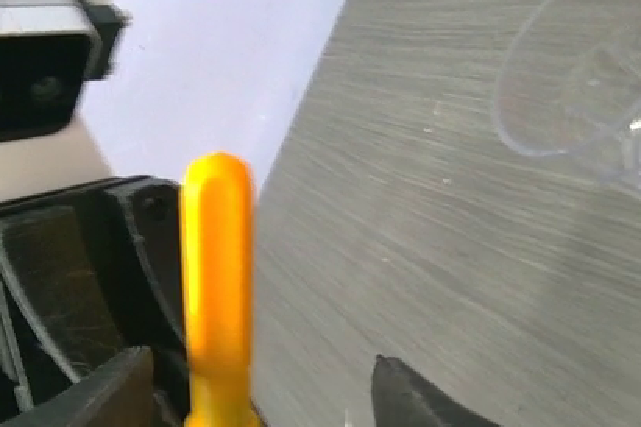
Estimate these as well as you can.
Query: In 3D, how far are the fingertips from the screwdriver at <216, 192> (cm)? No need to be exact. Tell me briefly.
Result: roughly 4 centimetres
